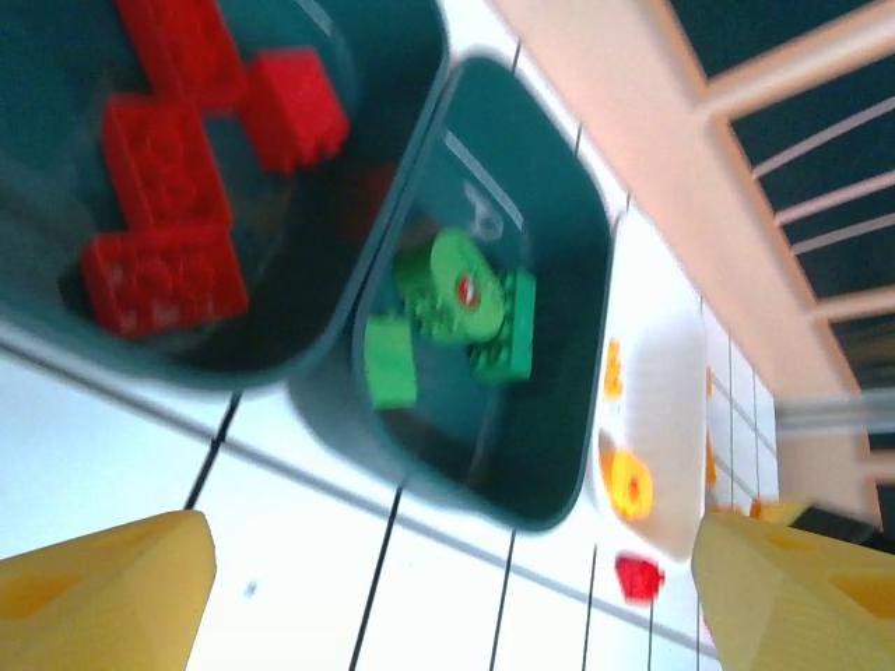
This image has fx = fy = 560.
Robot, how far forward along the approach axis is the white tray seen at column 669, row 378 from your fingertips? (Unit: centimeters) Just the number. 34.3
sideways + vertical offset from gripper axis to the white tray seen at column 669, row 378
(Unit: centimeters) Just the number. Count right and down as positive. 19.0, 16.9
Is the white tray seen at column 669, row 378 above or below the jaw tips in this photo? above
